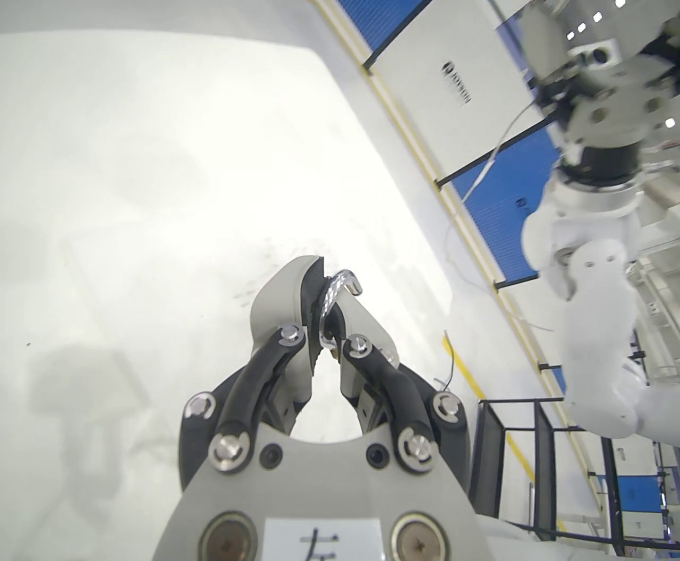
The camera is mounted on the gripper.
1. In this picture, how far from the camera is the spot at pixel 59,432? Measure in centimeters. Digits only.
13.2
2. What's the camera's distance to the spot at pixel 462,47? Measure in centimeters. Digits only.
198.7
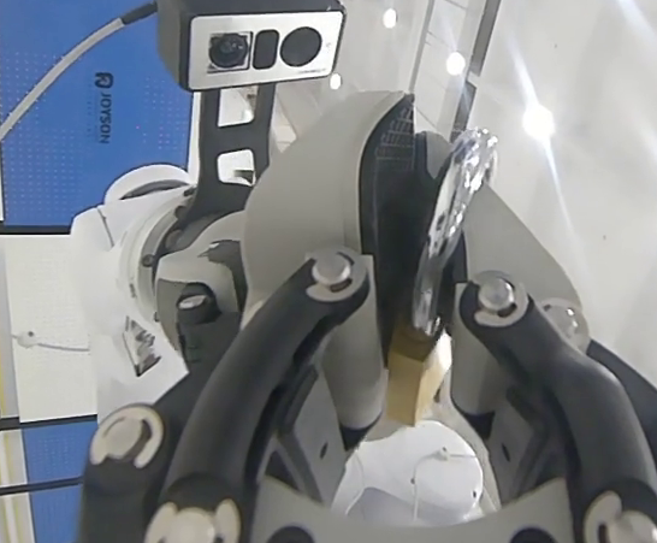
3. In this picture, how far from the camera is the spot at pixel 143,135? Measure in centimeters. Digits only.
326.2
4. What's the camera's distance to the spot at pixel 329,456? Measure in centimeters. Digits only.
10.1
